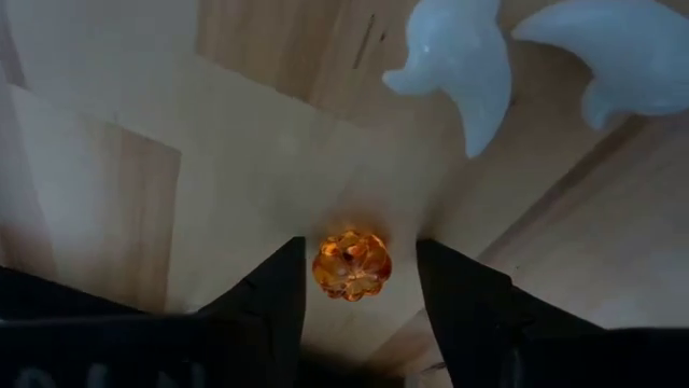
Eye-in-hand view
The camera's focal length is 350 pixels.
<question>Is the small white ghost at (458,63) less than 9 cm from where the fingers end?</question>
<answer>yes</answer>
